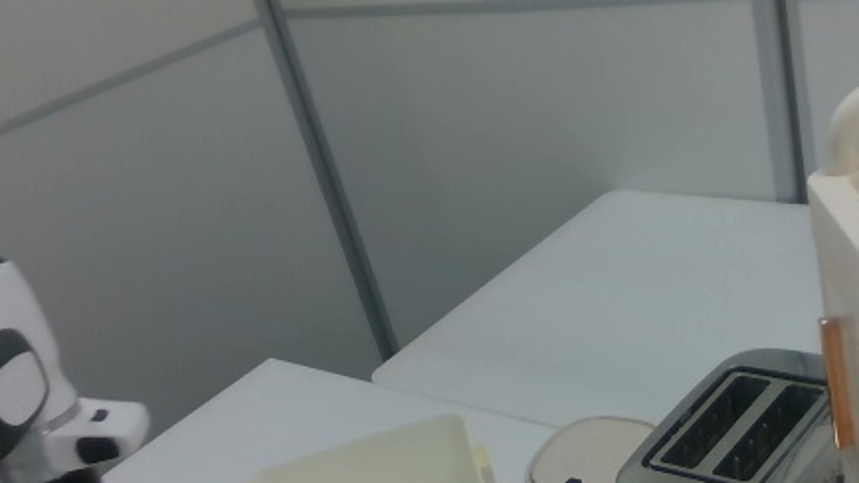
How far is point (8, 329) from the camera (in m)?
0.910
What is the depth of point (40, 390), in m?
0.912
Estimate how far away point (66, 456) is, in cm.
96.9
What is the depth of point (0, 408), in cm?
86.4
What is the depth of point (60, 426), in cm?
96.8
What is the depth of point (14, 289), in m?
0.927
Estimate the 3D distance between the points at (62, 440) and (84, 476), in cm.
4.9
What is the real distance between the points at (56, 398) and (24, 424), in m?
0.084
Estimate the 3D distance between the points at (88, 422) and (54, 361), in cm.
5.6
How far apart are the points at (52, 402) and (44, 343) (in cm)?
4.8
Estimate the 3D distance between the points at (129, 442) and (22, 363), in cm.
11.5
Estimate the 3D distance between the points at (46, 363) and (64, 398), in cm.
3.5
